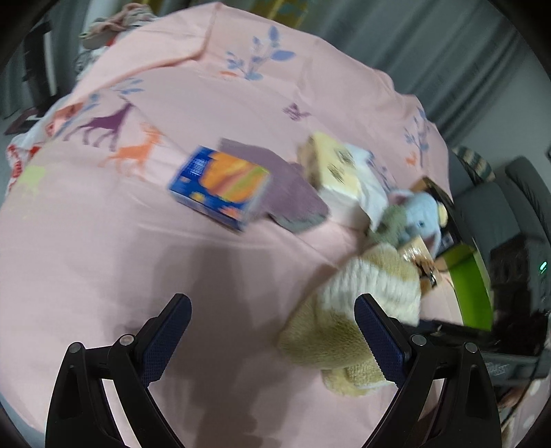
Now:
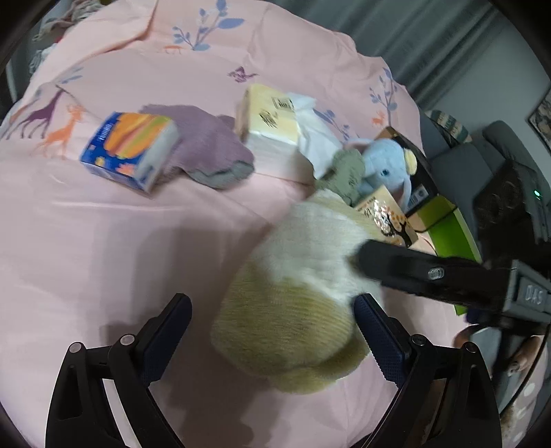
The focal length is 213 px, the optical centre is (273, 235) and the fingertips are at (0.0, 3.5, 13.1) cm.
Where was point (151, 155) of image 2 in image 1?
[253, 203]
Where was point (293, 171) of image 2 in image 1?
[349, 219]
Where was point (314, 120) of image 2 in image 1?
[368, 173]
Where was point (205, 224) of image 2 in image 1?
[287, 263]
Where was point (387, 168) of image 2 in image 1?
[423, 219]
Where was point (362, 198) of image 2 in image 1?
[401, 245]
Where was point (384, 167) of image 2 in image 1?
[420, 219]
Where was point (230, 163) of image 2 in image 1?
[311, 215]
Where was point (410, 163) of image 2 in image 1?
[442, 216]
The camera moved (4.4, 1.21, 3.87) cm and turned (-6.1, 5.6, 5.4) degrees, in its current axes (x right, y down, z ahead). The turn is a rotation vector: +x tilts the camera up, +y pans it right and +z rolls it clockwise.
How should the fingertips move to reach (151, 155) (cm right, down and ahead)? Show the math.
In image 1: (253, 203)
Lens distortion: too large to triangulate
Depth by eye ≈ 11.2 cm
Right of the camera ≈ -7.7 cm
Down from the camera ≈ -5.1 cm
From the fingertips = (right, down, depth) − fingertips = (-7.7, -5.1, 11.2) − (0.0, 3.5, 13.1) = (-7.7, -8.6, -1.9) cm
Between the fingers? no
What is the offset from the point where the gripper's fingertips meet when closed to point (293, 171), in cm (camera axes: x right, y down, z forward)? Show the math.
In image 1: (349, 219)
Lens distortion: too large to triangulate
Depth by eye ≈ 20.7 cm
Right of the camera ≈ 2.0 cm
Down from the camera ≈ -6.5 cm
From the fingertips = (right, down, depth) − fingertips = (2.0, -6.5, 20.7) − (0.0, 3.5, 13.1) = (2.0, -10.0, 7.6) cm
Between the fingers? no
